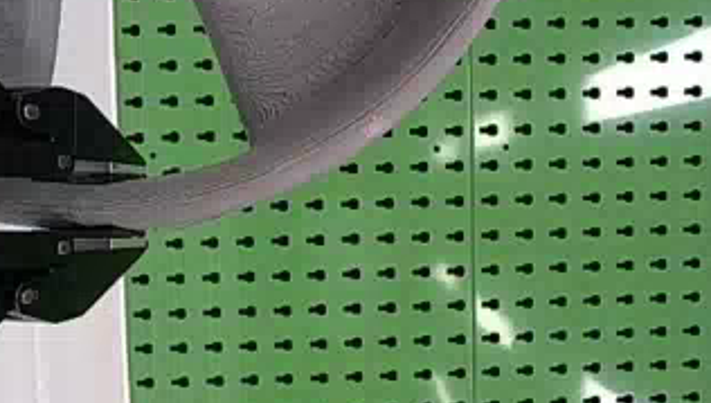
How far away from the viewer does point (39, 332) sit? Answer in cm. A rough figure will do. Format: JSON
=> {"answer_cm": 50}
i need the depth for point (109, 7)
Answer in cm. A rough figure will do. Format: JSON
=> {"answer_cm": 71}
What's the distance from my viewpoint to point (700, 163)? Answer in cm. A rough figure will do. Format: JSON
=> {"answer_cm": 75}
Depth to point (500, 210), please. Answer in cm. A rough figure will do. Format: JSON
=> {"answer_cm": 71}
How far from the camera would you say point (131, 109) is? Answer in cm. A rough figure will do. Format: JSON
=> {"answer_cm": 74}
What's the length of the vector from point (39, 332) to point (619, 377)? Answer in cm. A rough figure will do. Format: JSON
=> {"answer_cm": 77}
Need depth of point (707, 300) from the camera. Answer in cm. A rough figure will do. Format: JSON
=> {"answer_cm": 73}
